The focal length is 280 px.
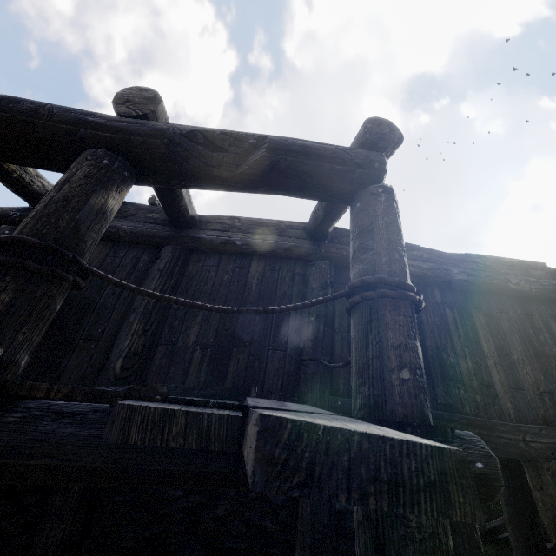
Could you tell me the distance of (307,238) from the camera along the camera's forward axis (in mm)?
4766

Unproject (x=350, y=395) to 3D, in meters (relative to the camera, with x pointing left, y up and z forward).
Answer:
(-0.95, -1.55, 3.65)

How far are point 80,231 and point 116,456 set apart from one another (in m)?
1.38

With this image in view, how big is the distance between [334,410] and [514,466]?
17.4 ft

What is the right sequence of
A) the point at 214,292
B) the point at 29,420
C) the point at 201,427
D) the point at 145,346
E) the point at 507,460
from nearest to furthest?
the point at 201,427 < the point at 29,420 < the point at 145,346 < the point at 214,292 < the point at 507,460

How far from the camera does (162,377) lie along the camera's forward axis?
344 centimetres

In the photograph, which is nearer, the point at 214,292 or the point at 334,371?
the point at 334,371

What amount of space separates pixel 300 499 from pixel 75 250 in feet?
10.6

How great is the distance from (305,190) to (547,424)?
4.67 metres

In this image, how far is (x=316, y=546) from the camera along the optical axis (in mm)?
2801

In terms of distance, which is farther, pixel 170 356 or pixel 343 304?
pixel 343 304

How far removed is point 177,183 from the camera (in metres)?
2.43

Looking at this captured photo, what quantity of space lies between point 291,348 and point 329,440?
10.7ft

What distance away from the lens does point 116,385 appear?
10.6 feet

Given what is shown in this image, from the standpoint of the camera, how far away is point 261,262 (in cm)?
444

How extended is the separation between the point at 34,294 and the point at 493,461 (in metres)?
2.57

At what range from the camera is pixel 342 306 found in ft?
14.0

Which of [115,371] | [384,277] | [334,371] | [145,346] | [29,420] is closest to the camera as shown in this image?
[29,420]

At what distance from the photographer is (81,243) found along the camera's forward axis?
1813 millimetres

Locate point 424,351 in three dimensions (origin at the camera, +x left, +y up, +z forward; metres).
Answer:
(-2.17, -1.09, 4.12)

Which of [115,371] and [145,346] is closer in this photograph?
[115,371]

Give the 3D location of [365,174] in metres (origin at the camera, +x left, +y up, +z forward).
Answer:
(-0.74, 0.88, 2.35)

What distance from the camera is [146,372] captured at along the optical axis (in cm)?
345
